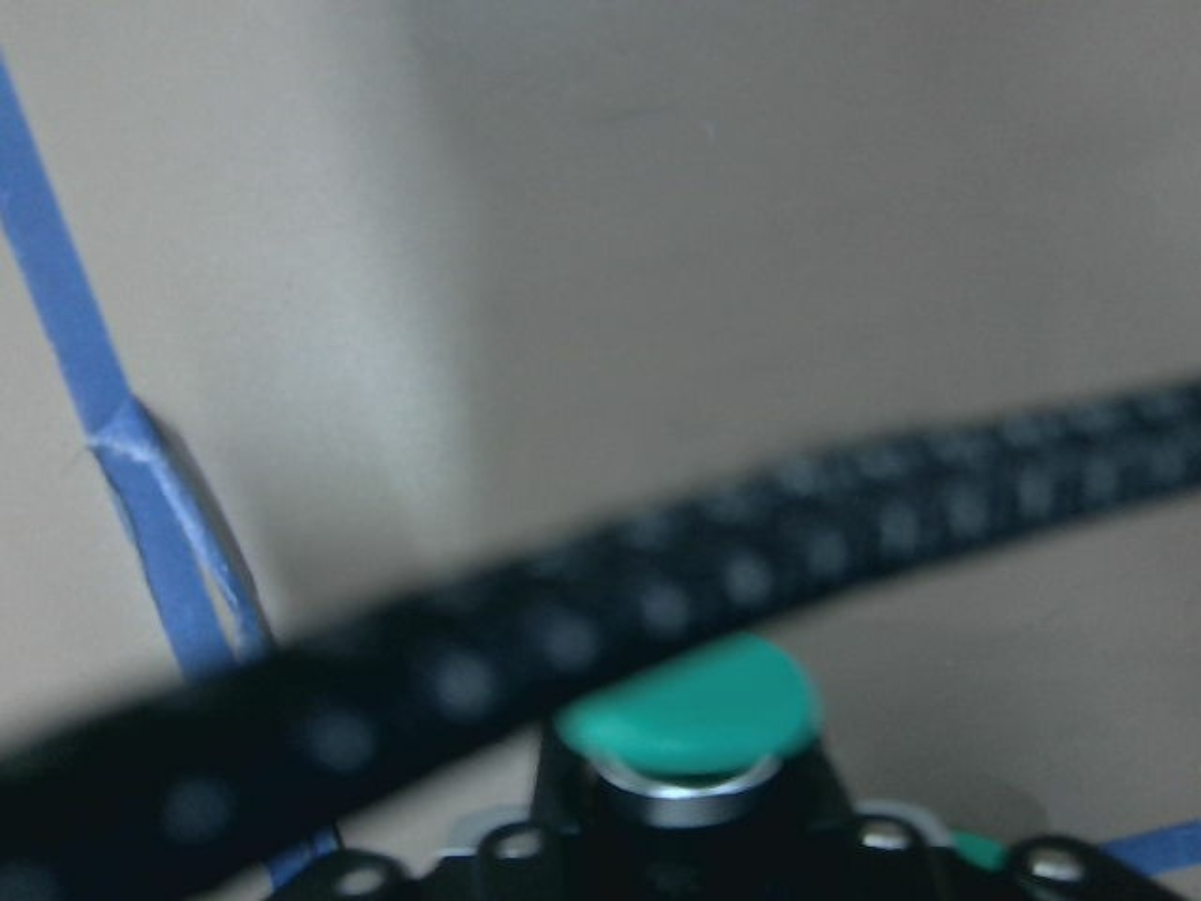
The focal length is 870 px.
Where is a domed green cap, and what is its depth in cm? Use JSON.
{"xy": [727, 704], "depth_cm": 13.5}
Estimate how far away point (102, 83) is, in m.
0.14
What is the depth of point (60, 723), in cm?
16.0
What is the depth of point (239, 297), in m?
0.14
